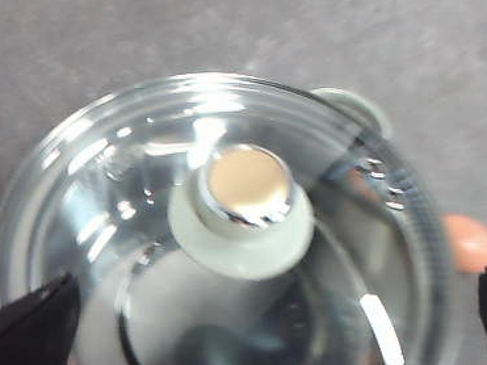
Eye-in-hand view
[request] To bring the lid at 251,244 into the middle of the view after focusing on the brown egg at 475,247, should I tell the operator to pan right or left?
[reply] Left
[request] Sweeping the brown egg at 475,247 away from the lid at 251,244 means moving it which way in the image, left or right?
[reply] Right
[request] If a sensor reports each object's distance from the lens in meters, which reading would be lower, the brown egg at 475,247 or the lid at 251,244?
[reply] The lid
